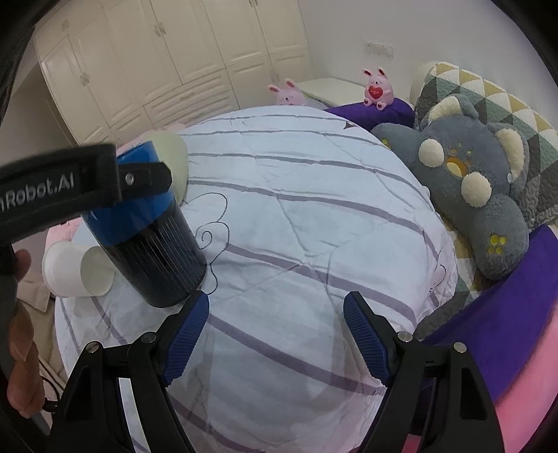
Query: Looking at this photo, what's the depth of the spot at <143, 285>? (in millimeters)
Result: I'd estimate 123 millimeters.
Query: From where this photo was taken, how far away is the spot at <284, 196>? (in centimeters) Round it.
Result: Its depth is about 20 centimeters.
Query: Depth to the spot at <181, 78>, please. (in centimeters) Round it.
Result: Somewhere near 132 centimeters.
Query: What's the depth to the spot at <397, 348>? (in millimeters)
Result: Its depth is about 66 millimeters.
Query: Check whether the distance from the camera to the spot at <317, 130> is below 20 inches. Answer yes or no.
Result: yes
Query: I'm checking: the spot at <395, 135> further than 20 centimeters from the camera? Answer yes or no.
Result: yes
